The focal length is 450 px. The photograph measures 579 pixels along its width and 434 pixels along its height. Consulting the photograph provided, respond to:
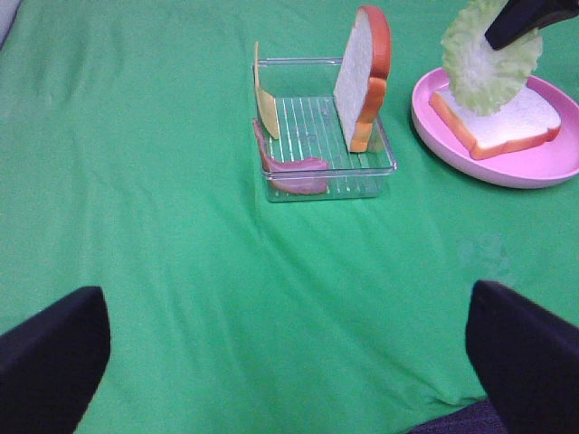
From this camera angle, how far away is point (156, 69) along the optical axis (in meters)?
0.590

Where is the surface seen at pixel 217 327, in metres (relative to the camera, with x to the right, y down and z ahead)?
(-0.058, 0.108, 0.369)

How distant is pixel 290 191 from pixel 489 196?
0.216 meters

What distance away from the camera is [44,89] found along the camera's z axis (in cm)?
55.1

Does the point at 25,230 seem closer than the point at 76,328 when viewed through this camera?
No

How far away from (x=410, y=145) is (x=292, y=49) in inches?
9.17

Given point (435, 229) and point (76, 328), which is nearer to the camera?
point (76, 328)

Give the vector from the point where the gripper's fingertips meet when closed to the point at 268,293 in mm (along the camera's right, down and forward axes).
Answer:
(-17, 53, 271)

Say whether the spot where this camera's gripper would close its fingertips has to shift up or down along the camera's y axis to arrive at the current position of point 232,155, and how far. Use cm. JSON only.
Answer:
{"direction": "up", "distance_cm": 7.9}

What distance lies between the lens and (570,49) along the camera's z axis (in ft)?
2.237

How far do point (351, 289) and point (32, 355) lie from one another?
0.333 meters

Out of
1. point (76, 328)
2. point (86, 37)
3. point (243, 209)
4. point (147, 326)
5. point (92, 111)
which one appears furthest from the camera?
point (86, 37)

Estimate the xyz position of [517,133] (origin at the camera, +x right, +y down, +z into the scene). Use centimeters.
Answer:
(25.6, -7.1, 50.2)

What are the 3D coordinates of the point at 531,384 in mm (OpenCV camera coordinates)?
(51, 39, 95)

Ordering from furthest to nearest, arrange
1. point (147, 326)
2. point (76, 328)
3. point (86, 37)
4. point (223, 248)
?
1. point (86, 37)
2. point (223, 248)
3. point (147, 326)
4. point (76, 328)

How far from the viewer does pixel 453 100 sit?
1.778 feet

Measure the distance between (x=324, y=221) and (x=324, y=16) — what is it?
0.399 meters

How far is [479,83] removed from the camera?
0.475 metres

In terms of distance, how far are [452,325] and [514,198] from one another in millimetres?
177

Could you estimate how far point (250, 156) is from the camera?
49.8 centimetres

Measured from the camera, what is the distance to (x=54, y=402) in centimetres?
9.5

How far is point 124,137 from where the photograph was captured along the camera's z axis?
506 mm

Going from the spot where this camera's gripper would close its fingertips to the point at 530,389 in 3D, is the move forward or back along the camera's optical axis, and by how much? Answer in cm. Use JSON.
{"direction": "back", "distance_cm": 2.6}

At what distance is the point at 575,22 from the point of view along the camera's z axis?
0.738 metres

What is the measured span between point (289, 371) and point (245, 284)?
8.4 cm

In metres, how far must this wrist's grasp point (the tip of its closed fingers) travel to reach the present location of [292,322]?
0.265

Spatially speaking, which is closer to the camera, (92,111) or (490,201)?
(490,201)
